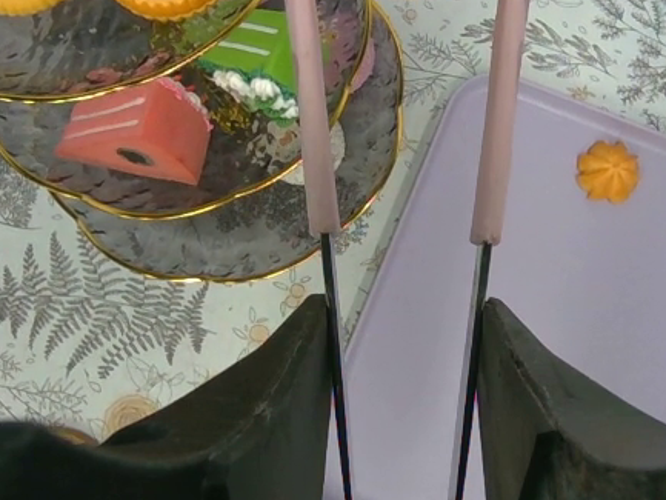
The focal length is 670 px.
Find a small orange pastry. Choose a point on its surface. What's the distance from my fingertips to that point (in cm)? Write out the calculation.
Where the fingertips would meet: at (405, 312), depth ≈ 14.9 cm
Small orange pastry: at (605, 165), depth ≈ 44.3 cm
Ahead = object depth - fingertip depth = 44.3 - 14.9 = 29.4 cm
Right of the fingertips ≈ 13.1 cm
Down from the fingertips ≈ -6.2 cm
Total distance = √(ahead² + right² + down²) = √(29.4² + 13.1² + (-6.2)²) = 32.8 cm
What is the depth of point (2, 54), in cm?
21.8
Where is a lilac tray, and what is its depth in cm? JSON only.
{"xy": [617, 276], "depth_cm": 44.1}
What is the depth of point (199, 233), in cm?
44.3
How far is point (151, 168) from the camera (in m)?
0.316
